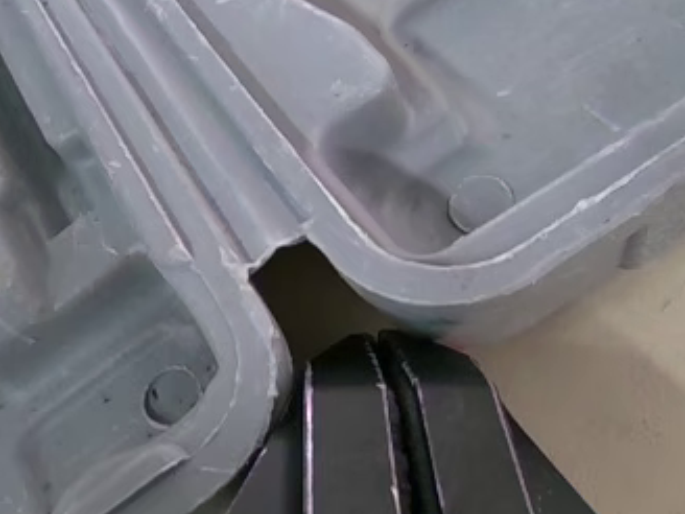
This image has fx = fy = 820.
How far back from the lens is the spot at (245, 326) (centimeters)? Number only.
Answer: 8.2
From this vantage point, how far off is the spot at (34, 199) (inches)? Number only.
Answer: 4.7
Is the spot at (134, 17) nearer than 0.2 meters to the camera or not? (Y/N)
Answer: Y
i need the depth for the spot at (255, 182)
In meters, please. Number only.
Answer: 0.091
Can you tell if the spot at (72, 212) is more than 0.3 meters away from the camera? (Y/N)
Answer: N
